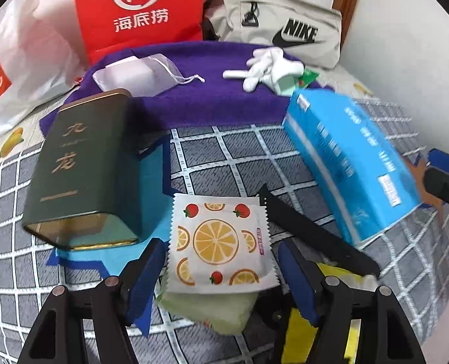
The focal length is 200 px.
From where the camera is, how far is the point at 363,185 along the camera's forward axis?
0.121 meters

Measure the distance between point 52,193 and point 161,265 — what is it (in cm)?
8.0

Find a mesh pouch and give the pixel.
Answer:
[134,74]

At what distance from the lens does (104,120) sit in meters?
0.121

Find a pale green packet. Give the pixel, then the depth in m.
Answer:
(213, 308), 0.093 m

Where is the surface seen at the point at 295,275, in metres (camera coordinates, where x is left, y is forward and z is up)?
(-0.034, 0.083, -0.044)

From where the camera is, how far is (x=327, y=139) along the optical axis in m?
0.151

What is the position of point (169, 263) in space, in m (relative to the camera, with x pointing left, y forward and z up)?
(0.032, 0.106, -0.047)

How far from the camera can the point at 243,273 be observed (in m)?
0.105

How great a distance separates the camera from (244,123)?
0.699 feet

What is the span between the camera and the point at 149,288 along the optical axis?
0.080 meters

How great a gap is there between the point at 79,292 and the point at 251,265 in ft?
0.304

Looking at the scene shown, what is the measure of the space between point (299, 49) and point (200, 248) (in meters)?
0.428

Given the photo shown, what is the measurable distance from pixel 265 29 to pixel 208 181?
0.336 m

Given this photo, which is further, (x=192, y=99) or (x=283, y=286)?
(x=192, y=99)

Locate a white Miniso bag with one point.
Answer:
(2, 73)

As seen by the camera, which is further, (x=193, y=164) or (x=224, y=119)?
(x=224, y=119)

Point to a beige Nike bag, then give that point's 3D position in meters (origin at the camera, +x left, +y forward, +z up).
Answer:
(283, 27), at (-0.119, 0.295, 0.310)

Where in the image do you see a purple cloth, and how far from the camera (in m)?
(199, 95), 0.179 m

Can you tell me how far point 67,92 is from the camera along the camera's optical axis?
0.253m

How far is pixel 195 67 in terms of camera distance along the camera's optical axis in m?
0.287

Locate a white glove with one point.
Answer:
(267, 67)

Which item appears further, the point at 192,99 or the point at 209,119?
the point at 209,119
